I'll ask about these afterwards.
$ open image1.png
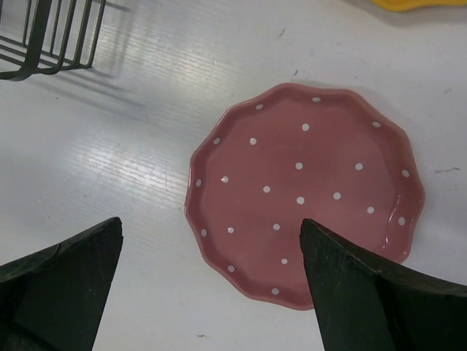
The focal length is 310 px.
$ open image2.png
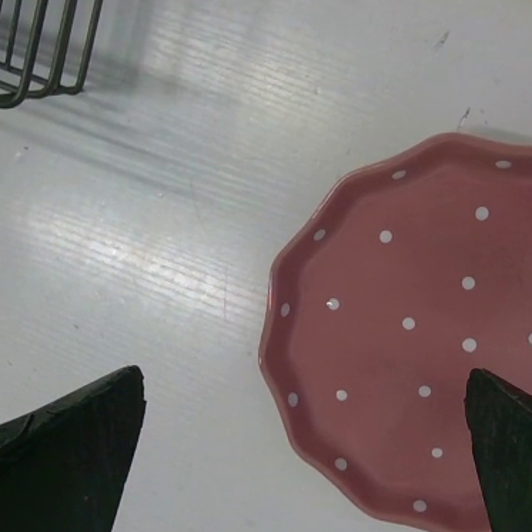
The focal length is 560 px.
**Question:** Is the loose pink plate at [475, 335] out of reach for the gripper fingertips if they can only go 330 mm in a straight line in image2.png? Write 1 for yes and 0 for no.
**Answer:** 0

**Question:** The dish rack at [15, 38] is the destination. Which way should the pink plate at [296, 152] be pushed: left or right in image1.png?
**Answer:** Left.

